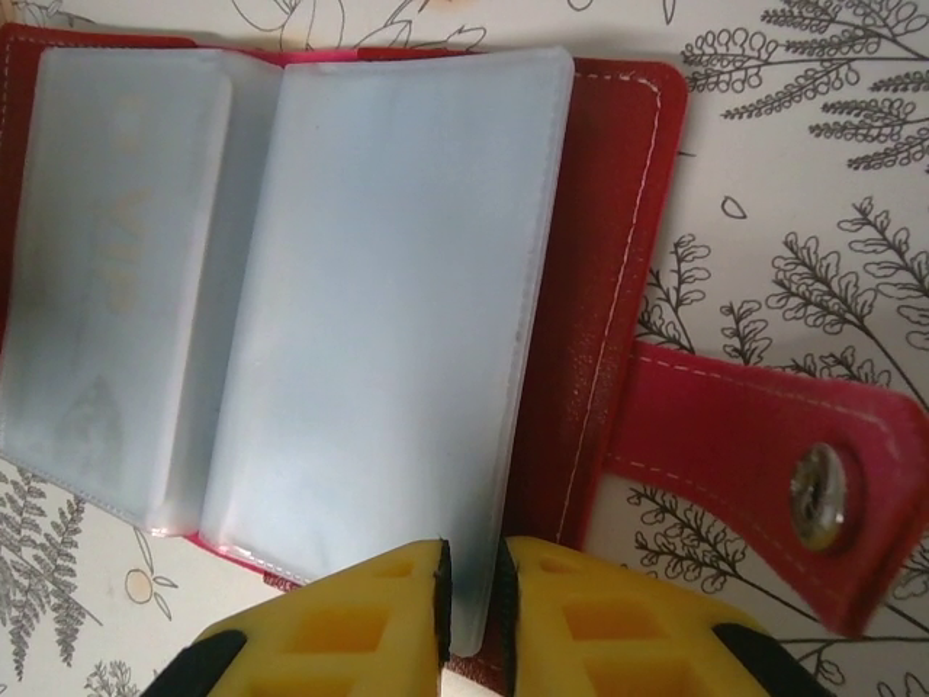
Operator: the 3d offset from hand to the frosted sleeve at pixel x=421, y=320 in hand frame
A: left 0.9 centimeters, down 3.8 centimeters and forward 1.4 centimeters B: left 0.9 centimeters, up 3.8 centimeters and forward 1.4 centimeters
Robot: B
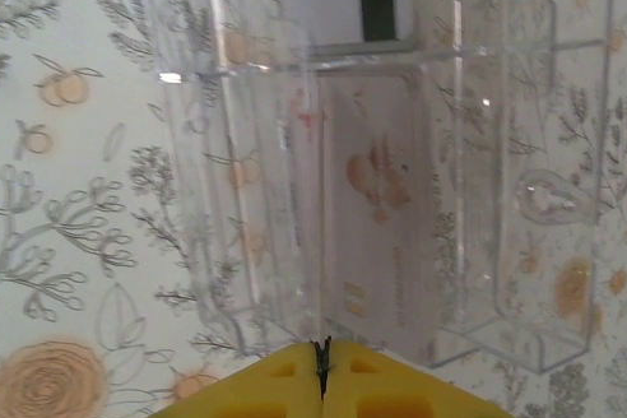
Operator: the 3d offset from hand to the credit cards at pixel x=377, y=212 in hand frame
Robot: Right 1.8 centimeters, up 0.1 centimeters and forward 6.0 centimeters.
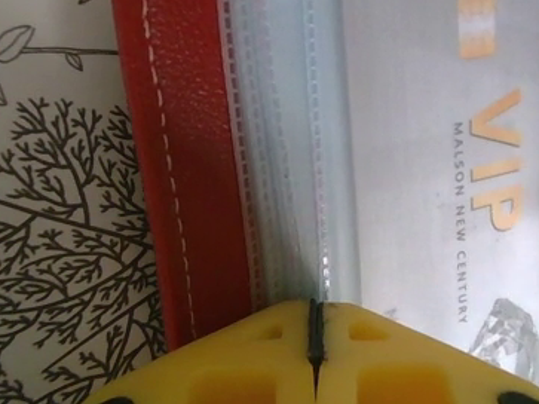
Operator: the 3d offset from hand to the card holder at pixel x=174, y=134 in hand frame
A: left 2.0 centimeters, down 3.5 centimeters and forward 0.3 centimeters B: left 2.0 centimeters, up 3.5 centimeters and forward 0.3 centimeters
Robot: B
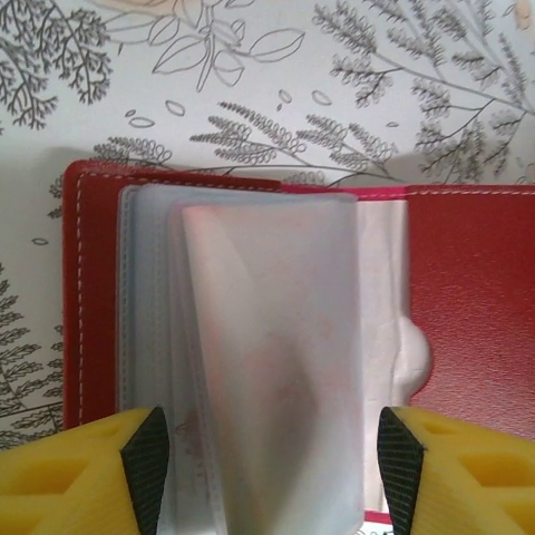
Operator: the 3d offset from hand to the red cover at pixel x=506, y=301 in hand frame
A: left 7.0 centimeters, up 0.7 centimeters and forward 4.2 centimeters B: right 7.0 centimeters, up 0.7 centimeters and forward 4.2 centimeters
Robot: B
